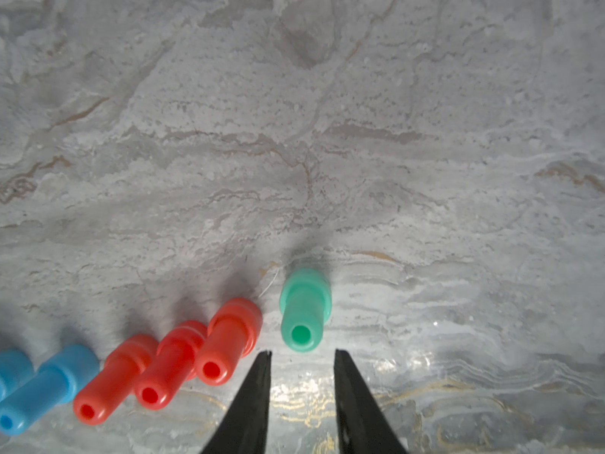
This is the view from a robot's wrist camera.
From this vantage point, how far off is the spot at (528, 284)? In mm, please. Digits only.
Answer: 129
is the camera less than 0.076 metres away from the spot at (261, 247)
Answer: no
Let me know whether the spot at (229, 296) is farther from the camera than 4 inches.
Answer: yes
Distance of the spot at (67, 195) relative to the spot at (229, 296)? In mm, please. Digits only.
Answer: 105
